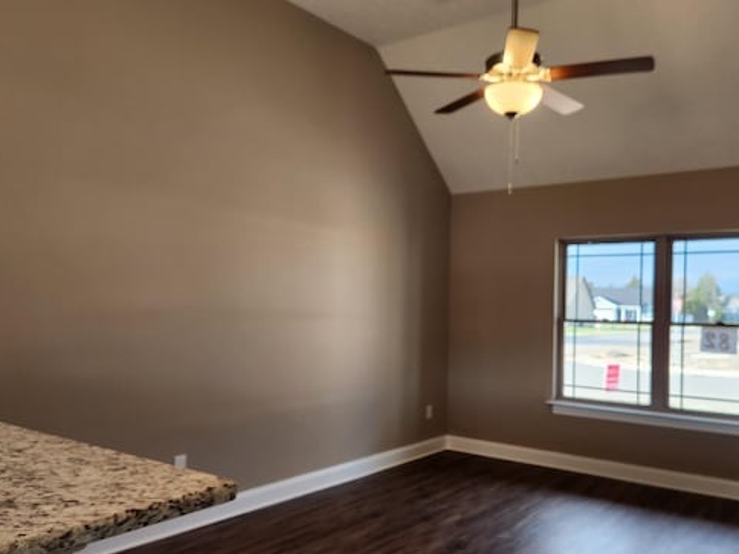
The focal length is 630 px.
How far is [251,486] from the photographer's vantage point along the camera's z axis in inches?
163

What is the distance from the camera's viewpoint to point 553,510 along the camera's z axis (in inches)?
165

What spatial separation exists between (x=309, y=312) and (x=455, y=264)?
6.47 feet

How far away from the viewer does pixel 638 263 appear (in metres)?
5.11

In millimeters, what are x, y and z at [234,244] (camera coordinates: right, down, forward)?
(-856, -202, 4073)

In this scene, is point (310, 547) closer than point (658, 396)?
Yes

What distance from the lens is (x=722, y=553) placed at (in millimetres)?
3451

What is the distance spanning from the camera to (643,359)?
506cm

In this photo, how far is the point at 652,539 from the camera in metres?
3.66

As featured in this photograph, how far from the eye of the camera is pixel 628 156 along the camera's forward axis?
4902 millimetres

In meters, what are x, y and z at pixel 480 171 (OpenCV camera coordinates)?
(1.01, -0.96, 5.70)

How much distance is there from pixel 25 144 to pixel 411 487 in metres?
3.36

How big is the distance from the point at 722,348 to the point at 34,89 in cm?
480

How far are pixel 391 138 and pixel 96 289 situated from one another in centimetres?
284

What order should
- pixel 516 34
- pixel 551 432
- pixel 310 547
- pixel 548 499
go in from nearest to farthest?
pixel 516 34 → pixel 310 547 → pixel 548 499 → pixel 551 432

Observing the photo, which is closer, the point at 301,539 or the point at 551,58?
the point at 301,539

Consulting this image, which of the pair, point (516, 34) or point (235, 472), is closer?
point (516, 34)

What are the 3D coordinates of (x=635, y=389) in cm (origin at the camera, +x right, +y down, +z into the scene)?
(222, 94, 509)

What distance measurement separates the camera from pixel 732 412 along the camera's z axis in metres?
4.60

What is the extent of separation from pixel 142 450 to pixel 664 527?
3215 millimetres

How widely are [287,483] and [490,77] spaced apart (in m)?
3.03

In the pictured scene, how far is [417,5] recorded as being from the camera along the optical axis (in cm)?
431

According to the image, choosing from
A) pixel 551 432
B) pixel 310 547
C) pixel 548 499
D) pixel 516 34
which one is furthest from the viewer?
pixel 551 432
